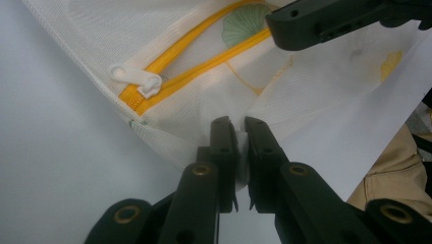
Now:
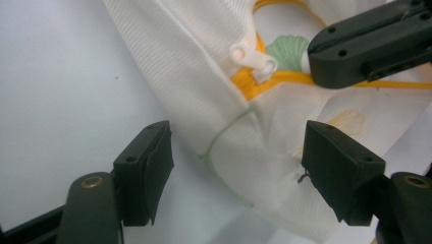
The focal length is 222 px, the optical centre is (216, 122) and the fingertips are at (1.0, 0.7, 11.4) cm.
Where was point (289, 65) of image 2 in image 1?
[251, 31]
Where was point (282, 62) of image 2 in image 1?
[243, 30]
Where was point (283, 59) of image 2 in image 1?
[245, 27]
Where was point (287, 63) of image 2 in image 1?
[249, 30]
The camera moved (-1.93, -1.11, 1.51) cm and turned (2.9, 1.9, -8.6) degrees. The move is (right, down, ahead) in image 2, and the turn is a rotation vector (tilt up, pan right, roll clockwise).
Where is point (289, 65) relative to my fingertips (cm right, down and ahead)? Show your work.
Same point in image 1: (251, 31)
Lens distortion: small
Corrected for the turn = (251, 31) rotated by (-2.9, -1.9, 8.6) degrees = (255, 50)
Parallax in x = 255 - 289 = -34 px
Pixels from centre = 255 - 216 = 39 px
Depth = (focal length * move right - pixels from centre * move ahead) / parallax = (222 * (-1.93) - 39 * 1.51) / (-34) = (-428.46 - 58.89) / (-34) = -487.35 / (-34) = 14.3 cm
Right of the camera = (x - centre x) * depth / focal length = (289 - 216) * 14.3 / 222 = 4.7 cm
Down from the camera = (y - centre y) * depth / focal length = (65 - 122) * 14.3 / 222 = -3.7 cm
From the fingertips = (right, down, depth) - fingertips = (4.7, -3.7, 14.3) - (1.0, 0.7, 11.4) = (3.7, -4.4, 2.9) cm
If I closed now, would that point be between the fingertips? no
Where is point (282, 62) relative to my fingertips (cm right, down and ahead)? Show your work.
Same point in image 1: (243, 30)
Lens distortion: small
Corrected for the turn = (243, 30) rotated by (-2.9, -1.9, 8.6) degrees = (247, 48)
Parallax in x = 247 - 282 = -35 px
Pixels from centre = 247 - 216 = 31 px
Depth = (focal length * move right - pixels from centre * move ahead) / parallax = (222 * (-1.93) - 31 * 1.51) / (-35) = (-428.46 - 46.81) / (-35) = -475.27 / (-35) = 13.6 cm
Right of the camera = (x - centre x) * depth / focal length = (282 - 216) * 13.6 / 222 = 4.0 cm
Down from the camera = (y - centre y) * depth / focal length = (62 - 122) * 13.6 / 222 = -3.7 cm
From the fingertips = (right, down, depth) - fingertips = (4.0, -3.7, 13.6) - (1.0, 0.7, 11.4) = (3.0, -4.4, 2.2) cm
If I closed now, would that point be between the fingertips? no
